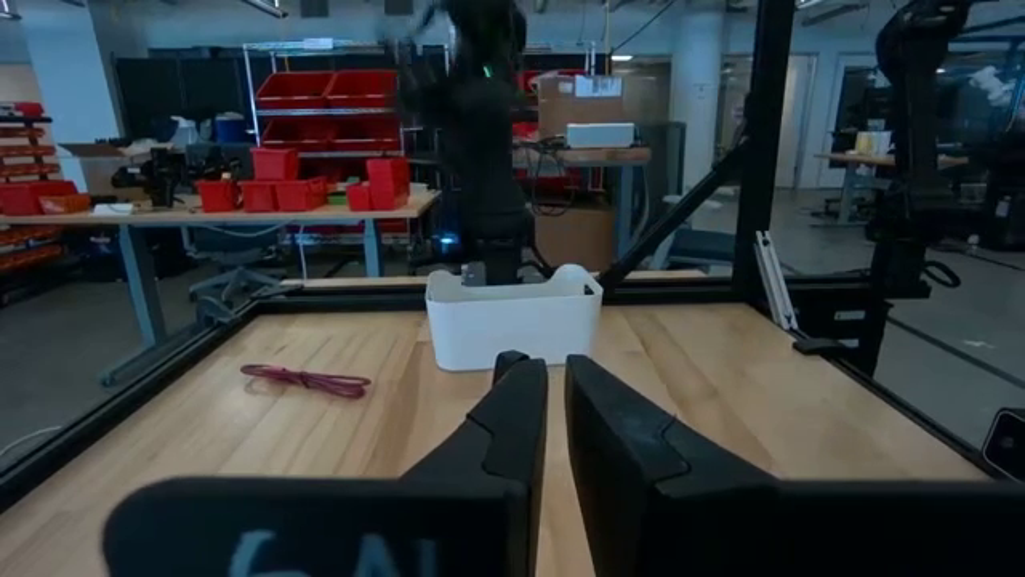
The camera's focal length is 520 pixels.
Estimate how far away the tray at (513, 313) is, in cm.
55.7
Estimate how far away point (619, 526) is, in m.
0.074
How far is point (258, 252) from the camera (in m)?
3.203
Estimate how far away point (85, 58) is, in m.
4.194
